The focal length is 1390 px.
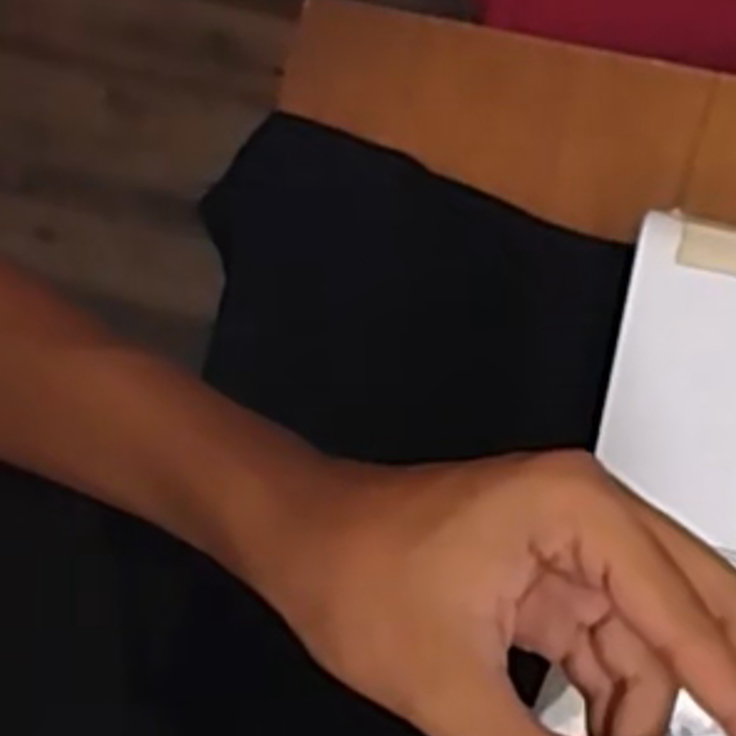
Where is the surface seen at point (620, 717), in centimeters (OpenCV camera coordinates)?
(6.7, 9.3, 36.7)

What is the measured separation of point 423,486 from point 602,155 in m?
0.490

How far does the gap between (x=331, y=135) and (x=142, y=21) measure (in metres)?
0.988

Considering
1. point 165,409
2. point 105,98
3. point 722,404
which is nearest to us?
point 165,409

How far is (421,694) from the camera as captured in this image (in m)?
0.343

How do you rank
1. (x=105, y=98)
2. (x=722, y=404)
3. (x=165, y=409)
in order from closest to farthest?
(x=165, y=409) < (x=722, y=404) < (x=105, y=98)

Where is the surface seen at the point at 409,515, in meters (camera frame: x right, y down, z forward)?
(0.011, 0.038, 0.357)

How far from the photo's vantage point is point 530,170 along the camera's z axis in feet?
2.682

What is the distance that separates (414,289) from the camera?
0.761m

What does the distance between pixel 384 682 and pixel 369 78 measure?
525mm

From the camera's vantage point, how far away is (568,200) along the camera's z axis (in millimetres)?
815

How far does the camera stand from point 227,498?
0.377 metres

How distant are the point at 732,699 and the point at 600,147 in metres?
0.526

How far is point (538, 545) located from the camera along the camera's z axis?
1.127ft

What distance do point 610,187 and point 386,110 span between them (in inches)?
5.45

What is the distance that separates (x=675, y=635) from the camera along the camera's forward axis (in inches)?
13.21

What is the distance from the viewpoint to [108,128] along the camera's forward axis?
1.687m

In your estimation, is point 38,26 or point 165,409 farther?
point 38,26

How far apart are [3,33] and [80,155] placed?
19.3 cm

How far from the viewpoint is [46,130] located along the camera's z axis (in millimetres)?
1697

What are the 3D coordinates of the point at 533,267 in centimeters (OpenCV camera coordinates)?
(8.7, -5.3, 73.2)
